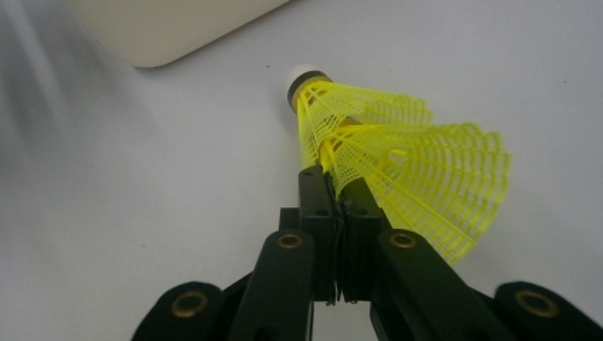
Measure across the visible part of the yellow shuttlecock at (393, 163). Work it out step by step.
Actual span ≈ 10.3 cm
Edge pixels: (298, 122), (498, 208)
Apparent span = √((498 - 298)² + (208 - 122)²) = 218 px
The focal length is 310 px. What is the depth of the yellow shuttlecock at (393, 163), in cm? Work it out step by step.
Distance from the camera = focal length · actual span / apparent span = 310 · 10.3 / 218 = 14.6 cm
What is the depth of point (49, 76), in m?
0.216
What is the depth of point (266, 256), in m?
0.066
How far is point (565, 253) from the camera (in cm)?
14.4
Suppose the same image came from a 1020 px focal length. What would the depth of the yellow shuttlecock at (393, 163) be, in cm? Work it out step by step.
Distance from the camera = focal length · actual span / apparent span = 1020 · 10.3 / 218 = 48.2 cm
